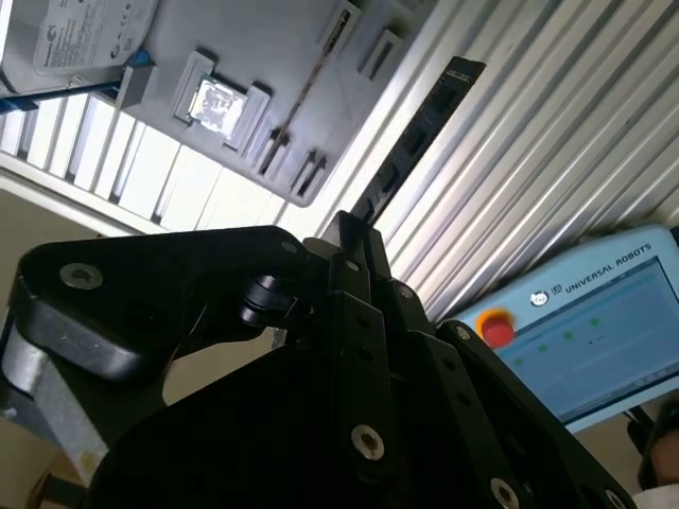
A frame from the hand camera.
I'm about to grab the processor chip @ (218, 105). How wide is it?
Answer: Around 3.8cm across.
